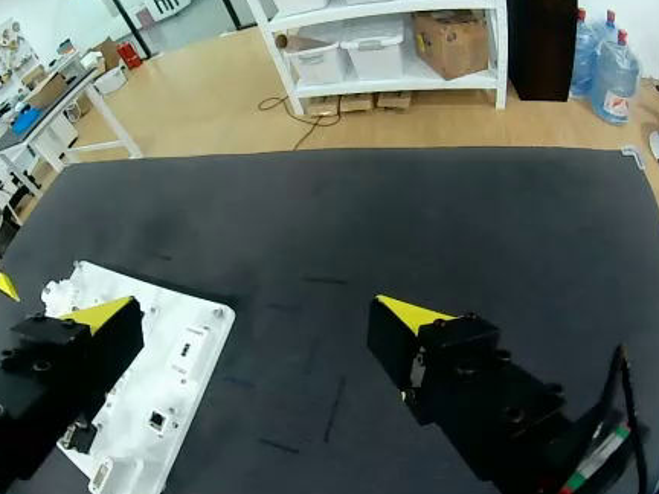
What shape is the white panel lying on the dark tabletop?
It is a flat, roughly rectangular panel.
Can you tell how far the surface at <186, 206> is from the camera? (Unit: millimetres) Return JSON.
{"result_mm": 412}
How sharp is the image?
Somewhat soft and low resolution
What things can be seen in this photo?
Dark table, white panel, black grippers with yellow tips, shelves, bins, cardboard box, water bottles
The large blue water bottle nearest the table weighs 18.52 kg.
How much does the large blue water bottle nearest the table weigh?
18.52 kg
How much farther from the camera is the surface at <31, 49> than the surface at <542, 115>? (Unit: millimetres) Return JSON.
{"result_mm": 578}
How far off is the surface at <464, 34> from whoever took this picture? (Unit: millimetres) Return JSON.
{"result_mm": 1052}
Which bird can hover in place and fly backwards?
The hummingbird
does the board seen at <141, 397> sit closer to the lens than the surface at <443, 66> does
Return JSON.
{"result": true}
